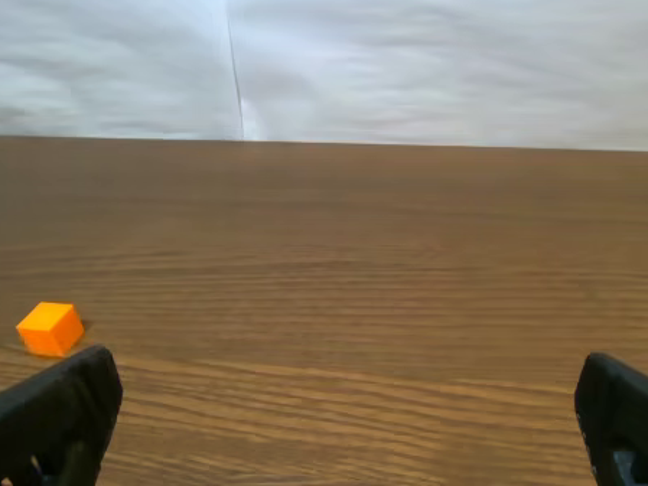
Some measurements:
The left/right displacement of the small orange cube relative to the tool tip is 205 mm left.
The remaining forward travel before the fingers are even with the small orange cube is 174 mm.
